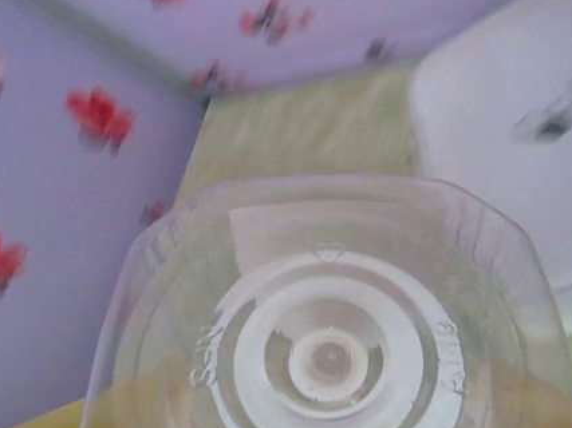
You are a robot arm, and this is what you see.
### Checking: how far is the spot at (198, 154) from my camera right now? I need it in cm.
About 88.1 centimeters.

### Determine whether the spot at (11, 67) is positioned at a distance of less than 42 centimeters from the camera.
No.

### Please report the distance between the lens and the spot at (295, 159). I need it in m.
About 0.700 meters.

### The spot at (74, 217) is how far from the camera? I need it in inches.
About 33.3 inches.

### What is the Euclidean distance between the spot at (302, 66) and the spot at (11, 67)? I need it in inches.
About 16.8 inches.

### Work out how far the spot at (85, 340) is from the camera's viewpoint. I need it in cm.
About 86.8 centimeters.

